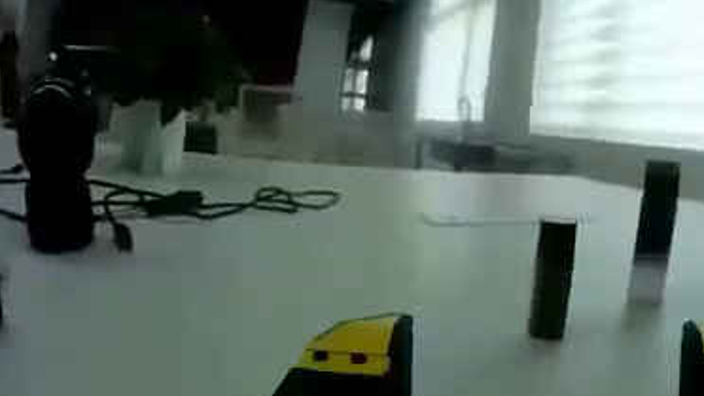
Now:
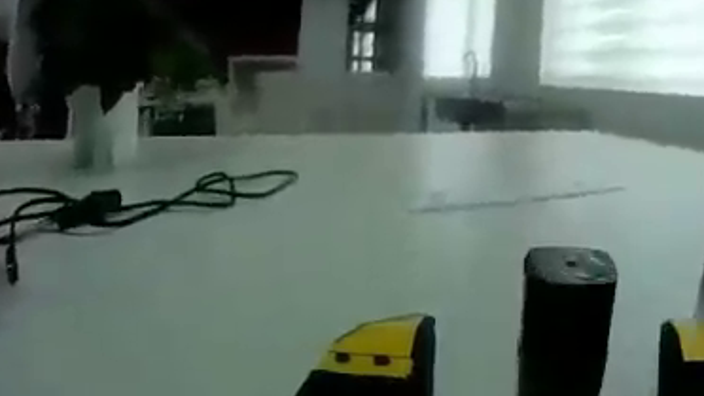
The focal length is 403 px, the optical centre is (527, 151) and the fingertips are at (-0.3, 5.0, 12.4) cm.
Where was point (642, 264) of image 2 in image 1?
[605, 287]
